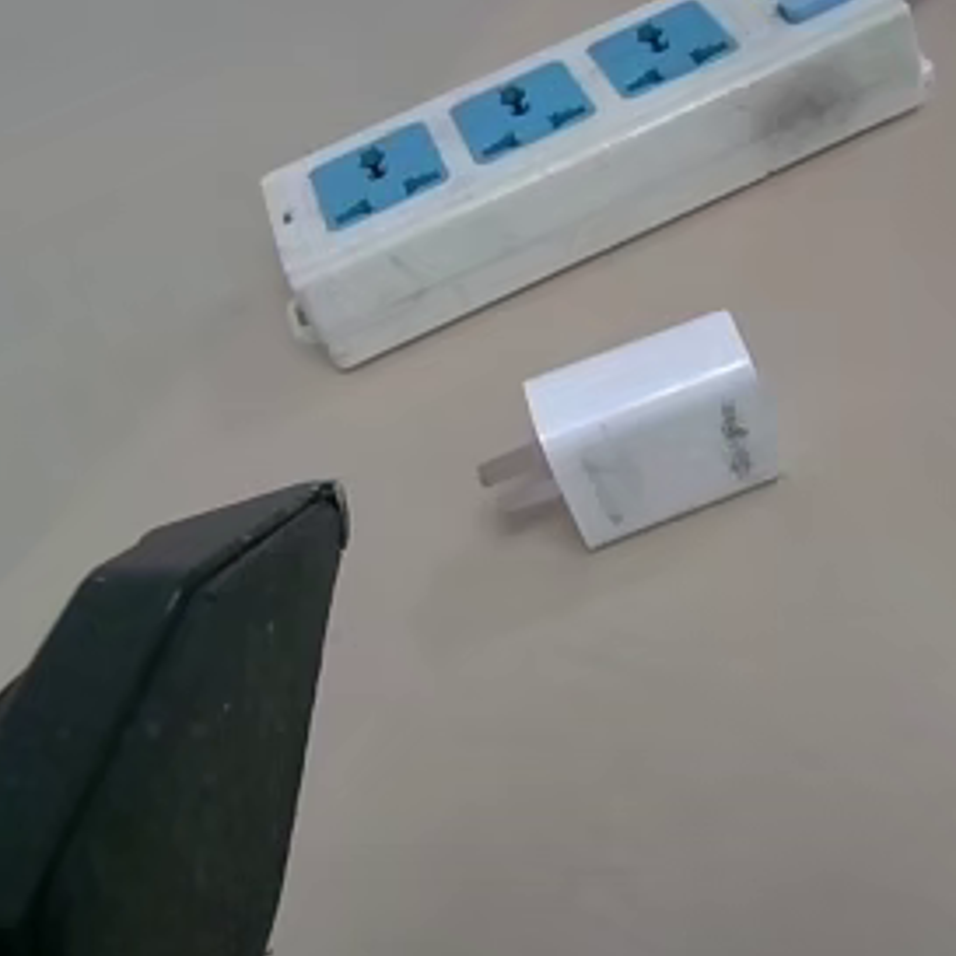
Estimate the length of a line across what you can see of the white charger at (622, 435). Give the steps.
Physical size ~ 4.0 cm
Opposite edges: (593, 359), (656, 522)
Apparent size = sqrt((656 - 593)**2 + (522 - 359)**2) = 175 px
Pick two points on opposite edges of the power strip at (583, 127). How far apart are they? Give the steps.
Physical size ~ 5.9 cm
Opposite edges: (547, 49), (634, 237)
Apparent size = sqrt((634 - 547)**2 + (237 - 49)**2) = 207 px
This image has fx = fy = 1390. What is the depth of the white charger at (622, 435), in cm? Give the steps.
Depth = focal length * physical size / apparent size = 1390 * 4.0 / 175 = 31.8 cm
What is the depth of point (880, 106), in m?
0.383
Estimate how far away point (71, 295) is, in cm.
43.7
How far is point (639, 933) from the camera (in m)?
0.251
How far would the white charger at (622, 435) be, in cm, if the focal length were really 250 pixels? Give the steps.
Depth = focal length * physical size / apparent size = 250 * 4.0 / 175 = 5.7 cm
